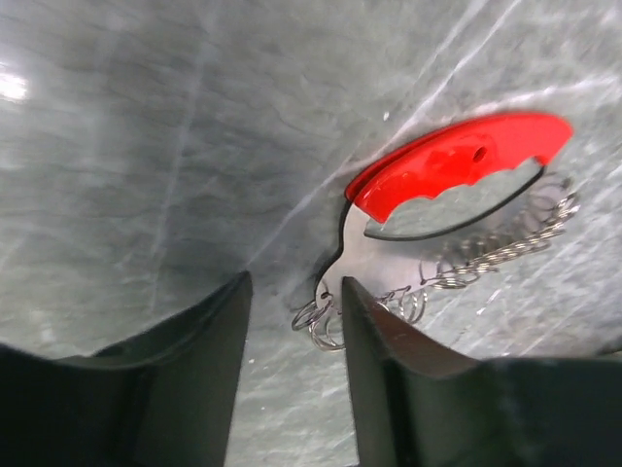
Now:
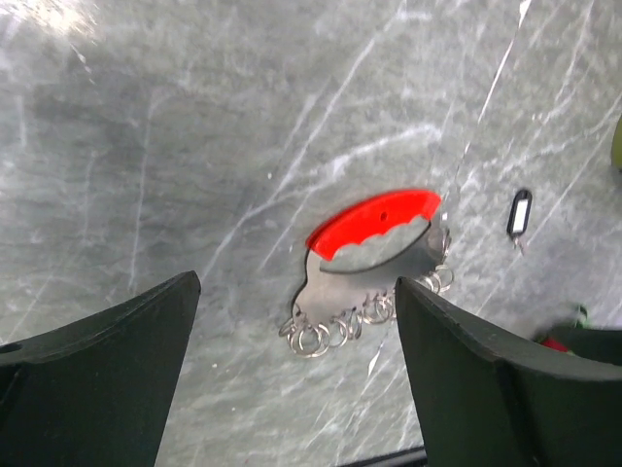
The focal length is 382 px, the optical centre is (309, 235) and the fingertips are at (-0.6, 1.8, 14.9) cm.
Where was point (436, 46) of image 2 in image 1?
out of view
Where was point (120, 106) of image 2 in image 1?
out of view
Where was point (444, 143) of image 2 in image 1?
[617, 108]
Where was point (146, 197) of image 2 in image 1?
[197, 118]
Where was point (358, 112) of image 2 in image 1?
[535, 36]
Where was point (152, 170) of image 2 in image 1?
[214, 75]
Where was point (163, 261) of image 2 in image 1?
[208, 222]
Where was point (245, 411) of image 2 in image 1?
[276, 410]
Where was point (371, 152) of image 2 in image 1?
[528, 104]
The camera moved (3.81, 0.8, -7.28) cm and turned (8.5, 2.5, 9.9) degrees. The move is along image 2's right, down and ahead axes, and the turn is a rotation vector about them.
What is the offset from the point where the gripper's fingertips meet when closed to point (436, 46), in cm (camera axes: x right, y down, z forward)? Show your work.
Match in image 1: out of view, so can't triangulate
Depth ≈ 24.5 cm
Right of the camera ≈ 8.3 cm
Down from the camera ≈ -12.3 cm
From the fingertips = (right, down, depth) - fingertips = (8.3, -12.3, 24.5) - (-0.6, 1.8, 14.9) = (8.9, -14.1, 9.6) cm
Would closing now pinch that exact spot? no
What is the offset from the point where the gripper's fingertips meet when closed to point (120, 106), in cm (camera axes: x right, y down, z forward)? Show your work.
Match in image 1: out of view, so can't triangulate
Depth ≈ 16.6 cm
Right of the camera = (x - centre x) × depth / focal length = (120 - 309) × 16.6 / 382 = -8.2 cm
Down from the camera = (y - centre y) × depth / focal length = (106 - 235) × 16.6 / 382 = -5.6 cm
From the fingertips = (right, down, depth) - fingertips = (-8.2, -5.6, 16.6) - (-0.6, 1.8, 14.9) = (-7.6, -7.4, 1.7) cm
Would closing now pinch that exact spot? no
